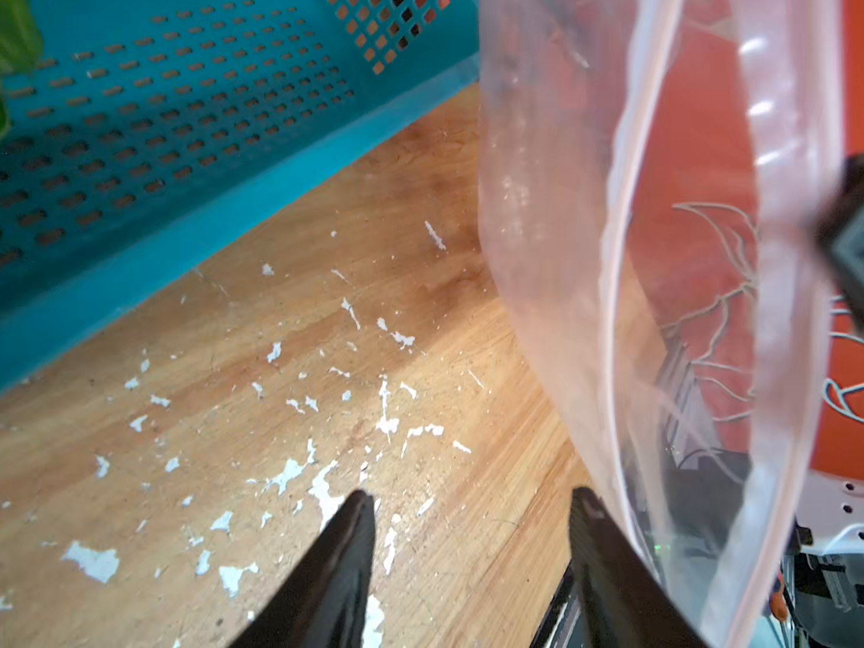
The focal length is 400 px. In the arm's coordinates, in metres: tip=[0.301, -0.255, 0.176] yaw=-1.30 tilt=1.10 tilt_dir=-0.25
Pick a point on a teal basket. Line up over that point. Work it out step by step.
Teal basket: pixel (240, 60)
Where the gripper would land: (251, 487)
Error right in the picture ≈ -0.056 m
Error up in the picture ≈ 0.227 m
Picture right, in the arm's axes = (cos(yaw), sin(yaw)) = (cos(-1.30), sin(-1.30)) = (0.267, -0.964)
Picture up, in the arm's axes = (-sin(yaw), cos(yaw)) = (0.964, 0.267)
Move = error right × picture right + error up × picture up = -0.056 × (0.267, -0.964) + 0.227 × (0.964, 0.267) = (0.204, 0.115) m
New position = tip + move = (0.301, -0.255) + (0.204, 0.115) = (0.505, -0.140) m
Distance to move = √(0.204² + 0.115²) = 0.234 m
Lined up to begin with (within 0.02 m)? 0.234 ≥ 0.02, so no
